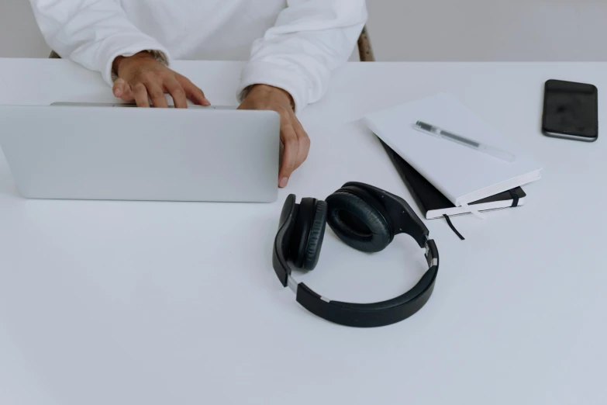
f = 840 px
Any idea how wide the black headphone near (359, 232) is?
=> Something like 18 cm.
Guess how far the white pen near (464, 141) is from the lens.
=> Its depth is about 108 cm.
How far is the white notebook near (448, 155) from the headphone ear cup near (315, 237)?
=> My estimate is 26 cm.
If I'm looking through this camera, how far away is the headphone ear cup near (315, 237)?
=> It's about 90 cm away.
Width of the white pen near (464, 141) please.
=> Around 1 cm across.
Let's figure out how wide the headphone headband is.
=> Maybe 17 cm.
